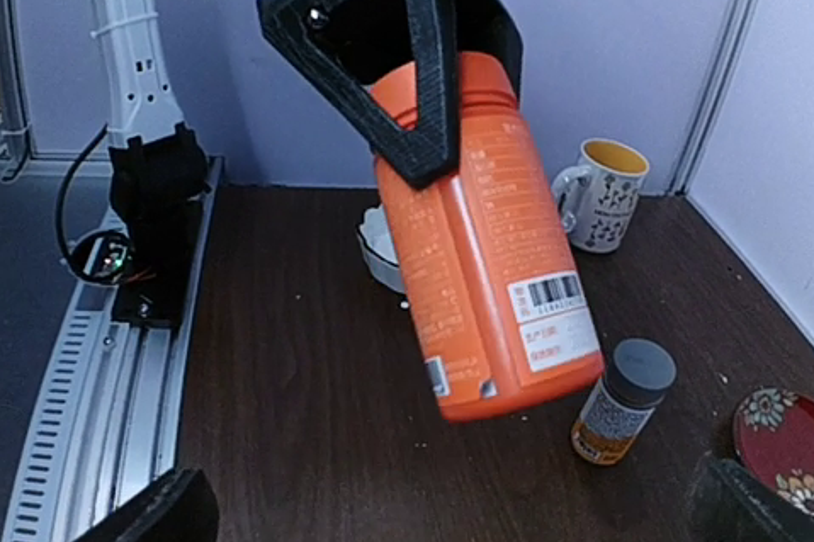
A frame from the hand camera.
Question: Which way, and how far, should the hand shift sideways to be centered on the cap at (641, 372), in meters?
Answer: 0.142 meters right

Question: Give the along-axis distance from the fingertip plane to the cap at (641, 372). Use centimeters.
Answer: Roughly 24.5 centimeters

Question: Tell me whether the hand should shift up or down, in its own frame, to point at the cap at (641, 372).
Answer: Down

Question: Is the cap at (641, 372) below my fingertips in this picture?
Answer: No

